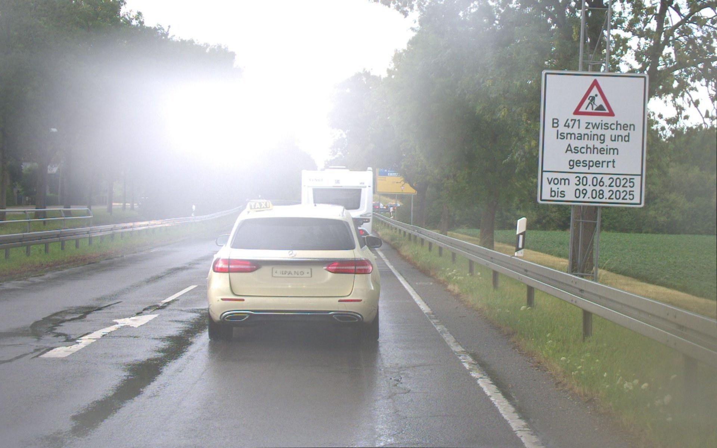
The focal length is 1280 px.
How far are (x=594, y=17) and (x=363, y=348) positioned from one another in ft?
60.1

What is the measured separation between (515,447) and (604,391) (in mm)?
2089

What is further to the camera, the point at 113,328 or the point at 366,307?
the point at 113,328

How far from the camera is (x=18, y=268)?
87.8 feet

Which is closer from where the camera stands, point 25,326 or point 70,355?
point 70,355

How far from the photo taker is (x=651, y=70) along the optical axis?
2888cm

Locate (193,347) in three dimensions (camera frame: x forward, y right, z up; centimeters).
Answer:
(1295, -164, -129)

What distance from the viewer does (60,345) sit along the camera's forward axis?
13437 millimetres

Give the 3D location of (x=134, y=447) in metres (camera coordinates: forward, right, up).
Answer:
(8.09, -1.40, -1.43)

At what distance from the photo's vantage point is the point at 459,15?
2858 centimetres

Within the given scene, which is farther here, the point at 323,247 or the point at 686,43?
the point at 686,43

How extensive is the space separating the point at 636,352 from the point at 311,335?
3.19 metres

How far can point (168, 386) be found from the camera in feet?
34.9

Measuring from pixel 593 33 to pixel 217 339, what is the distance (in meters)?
17.8

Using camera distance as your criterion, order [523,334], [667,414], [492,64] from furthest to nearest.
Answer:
[492,64] → [523,334] → [667,414]

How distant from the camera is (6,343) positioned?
13.7 m

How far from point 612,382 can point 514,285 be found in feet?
39.7

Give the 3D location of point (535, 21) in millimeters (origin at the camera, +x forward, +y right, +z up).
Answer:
(27175, 3812, 4170)

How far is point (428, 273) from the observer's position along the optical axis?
27200 mm

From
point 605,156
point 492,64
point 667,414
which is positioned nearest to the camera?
point 667,414

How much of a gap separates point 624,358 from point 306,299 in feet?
10.4

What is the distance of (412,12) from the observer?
3318 centimetres

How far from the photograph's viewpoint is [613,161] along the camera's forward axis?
24.0 meters
